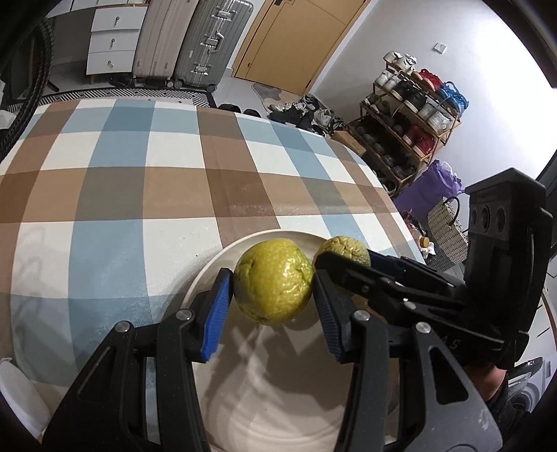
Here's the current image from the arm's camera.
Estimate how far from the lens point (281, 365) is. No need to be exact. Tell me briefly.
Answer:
Estimated at 129 millimeters.
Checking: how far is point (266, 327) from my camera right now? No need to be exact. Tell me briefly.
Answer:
Maybe 143 millimeters.
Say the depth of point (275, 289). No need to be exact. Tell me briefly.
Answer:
Close to 100 millimeters.
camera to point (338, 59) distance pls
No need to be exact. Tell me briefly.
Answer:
1794 millimeters.
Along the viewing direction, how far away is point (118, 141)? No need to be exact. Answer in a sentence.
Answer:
The camera is 181 millimeters from point (118, 141).
